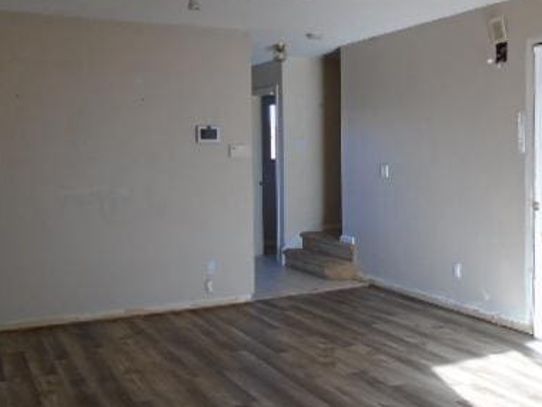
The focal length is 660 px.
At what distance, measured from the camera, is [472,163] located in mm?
5146

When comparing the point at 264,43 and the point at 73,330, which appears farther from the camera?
the point at 264,43

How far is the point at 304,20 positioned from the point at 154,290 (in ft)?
8.59

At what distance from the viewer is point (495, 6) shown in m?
4.81

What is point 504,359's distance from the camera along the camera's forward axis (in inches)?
165

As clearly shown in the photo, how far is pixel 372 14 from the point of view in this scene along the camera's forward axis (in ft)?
17.2

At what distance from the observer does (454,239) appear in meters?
5.41

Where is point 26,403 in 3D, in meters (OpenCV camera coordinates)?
(-1.32, 1.09, 3.81)

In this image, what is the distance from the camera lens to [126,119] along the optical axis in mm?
5649

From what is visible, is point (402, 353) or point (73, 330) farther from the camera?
point (73, 330)

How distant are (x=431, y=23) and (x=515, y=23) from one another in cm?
100

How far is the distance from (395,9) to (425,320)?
2.45m

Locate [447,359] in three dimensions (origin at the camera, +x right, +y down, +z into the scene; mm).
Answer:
(1143, 1009, 4235)

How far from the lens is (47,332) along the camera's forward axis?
17.4ft

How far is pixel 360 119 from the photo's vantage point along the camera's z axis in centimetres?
658

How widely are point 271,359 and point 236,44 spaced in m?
2.89

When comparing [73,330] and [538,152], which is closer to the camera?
[538,152]

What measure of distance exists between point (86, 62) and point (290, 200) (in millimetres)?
3026

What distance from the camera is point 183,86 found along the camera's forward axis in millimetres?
5796

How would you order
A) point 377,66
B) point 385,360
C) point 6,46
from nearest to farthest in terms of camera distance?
point 385,360 → point 6,46 → point 377,66

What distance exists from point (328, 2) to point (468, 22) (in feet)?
3.89

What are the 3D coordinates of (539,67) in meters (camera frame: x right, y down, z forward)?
(1.90, -0.96, 4.51)

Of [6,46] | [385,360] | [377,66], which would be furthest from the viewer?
[377,66]
